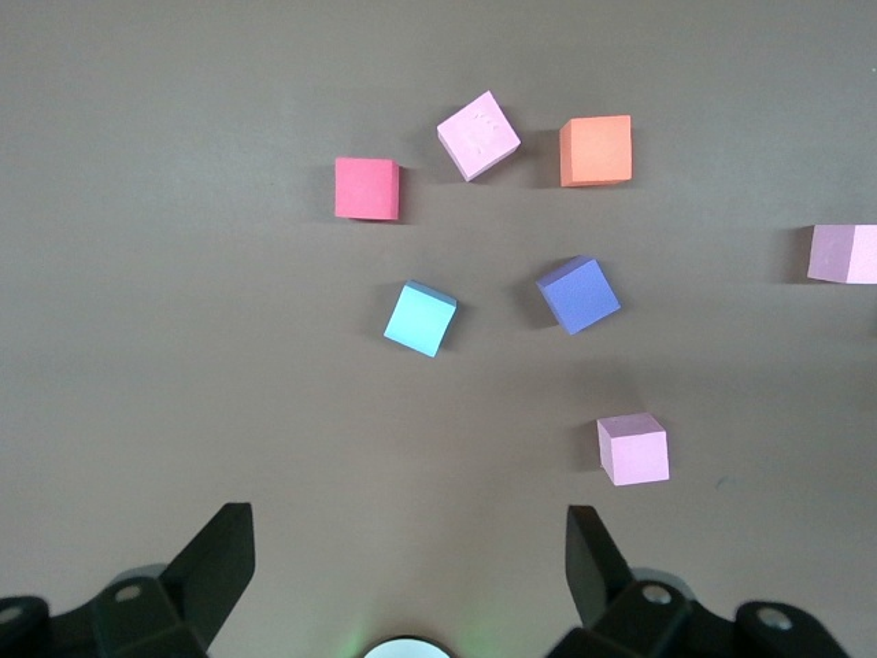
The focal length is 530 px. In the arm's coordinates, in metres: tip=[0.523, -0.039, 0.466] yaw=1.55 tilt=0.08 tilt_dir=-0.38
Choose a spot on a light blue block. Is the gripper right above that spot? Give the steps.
Light blue block: at (421, 315)
Spot straight below the gripper: (443, 330)
Offset right in the image ≈ -0.024 m
Offset up in the image ≈ 0.016 m
Image right, in the arm's axes = (cos(yaw), sin(yaw)) = (cos(1.55), sin(1.55)) = (0.021, 1.000)
Image up, in the arm's axes = (-sin(yaw), cos(yaw)) = (-1.000, 0.021)
Move = offset right × image right + offset up × image up = -0.024 × (0.021, 1.000) + 0.016 × (-1.000, 0.021) = (-0.017, -0.024) m
Goal = tip + move = (0.523, -0.039) + (-0.017, -0.024) = (0.506, -0.063) m
Distance to move = √((-0.017)² + (-0.024)²) = 0.029 m
Lined up (within 0.02 m)? 0.029 ≥ 0.02, so no
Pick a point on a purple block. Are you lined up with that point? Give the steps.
Purple block: at (577, 291)
Spot straight below the gripper: (443, 330)
Offset right in the image ≈ 0.142 m
Offset up in the image ≈ 0.040 m
Image right, in the arm's axes = (cos(yaw), sin(yaw)) = (cos(1.55), sin(1.55)) = (0.021, 1.000)
Image up, in the arm's axes = (-sin(yaw), cos(yaw)) = (-1.000, 0.021)
Move = offset right × image right + offset up × image up = 0.142 × (0.021, 1.000) + 0.040 × (-1.000, 0.021) = (-0.037, 0.143) m
Goal = tip + move = (0.523, -0.039) + (-0.037, 0.143) = (0.486, 0.104) m
Distance to move = √((-0.037)² + 0.143²) = 0.148 m
Lined up (within 0.02 m)? 0.148 ≥ 0.02, so no
